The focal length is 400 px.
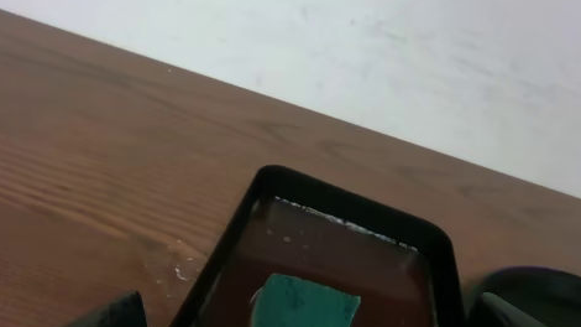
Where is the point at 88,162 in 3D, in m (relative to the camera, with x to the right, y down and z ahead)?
(-0.179, 0.000, 0.363)

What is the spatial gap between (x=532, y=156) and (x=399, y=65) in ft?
0.860

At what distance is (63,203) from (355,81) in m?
0.390

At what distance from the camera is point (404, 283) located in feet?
1.117

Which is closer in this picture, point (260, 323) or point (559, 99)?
point (260, 323)

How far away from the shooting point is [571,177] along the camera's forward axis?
616 mm

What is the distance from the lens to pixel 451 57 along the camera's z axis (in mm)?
533

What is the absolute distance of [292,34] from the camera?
53.3cm

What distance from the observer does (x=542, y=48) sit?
51.9cm

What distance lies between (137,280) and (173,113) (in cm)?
24.0

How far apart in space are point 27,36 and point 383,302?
20.68 inches

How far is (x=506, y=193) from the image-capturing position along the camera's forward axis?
1.872 feet

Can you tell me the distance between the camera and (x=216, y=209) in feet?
1.184

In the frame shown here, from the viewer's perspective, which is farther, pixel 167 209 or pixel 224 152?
pixel 224 152

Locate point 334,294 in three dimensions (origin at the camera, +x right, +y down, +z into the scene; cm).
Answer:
(3.1, 9.1, 27.6)

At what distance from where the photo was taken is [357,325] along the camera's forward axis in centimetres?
29.1

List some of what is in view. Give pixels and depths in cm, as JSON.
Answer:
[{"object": "smaller rectangular dark tray", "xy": [344, 216], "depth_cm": 37.6}]

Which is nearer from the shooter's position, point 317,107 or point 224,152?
point 224,152
